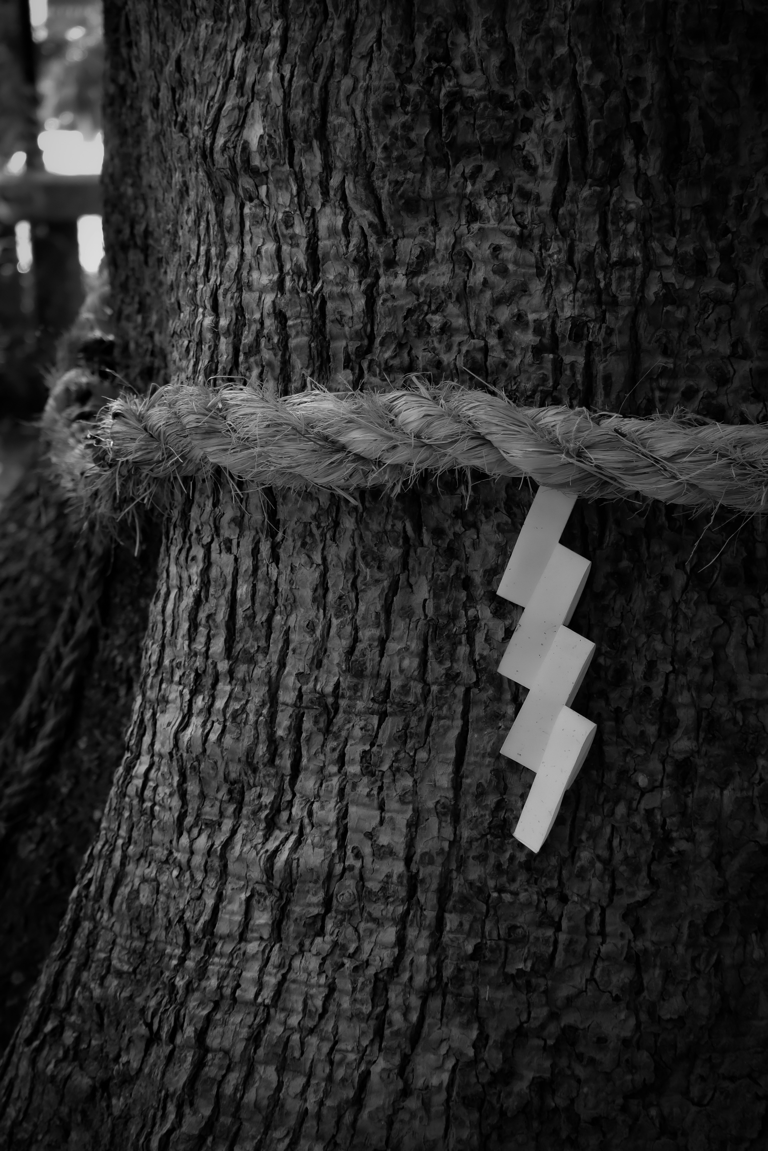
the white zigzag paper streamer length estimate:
0.29 m.
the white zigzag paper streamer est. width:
0.07 m.
